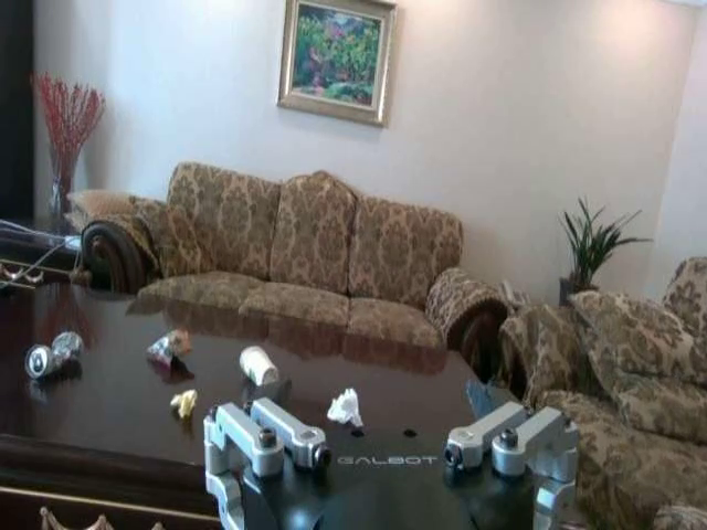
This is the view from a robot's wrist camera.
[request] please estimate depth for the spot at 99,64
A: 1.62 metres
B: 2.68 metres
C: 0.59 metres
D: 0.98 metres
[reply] B
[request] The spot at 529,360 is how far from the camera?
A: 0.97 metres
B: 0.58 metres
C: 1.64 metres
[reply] C
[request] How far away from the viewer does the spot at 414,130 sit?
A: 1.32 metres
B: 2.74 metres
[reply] B
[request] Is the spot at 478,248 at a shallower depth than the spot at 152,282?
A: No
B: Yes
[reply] A
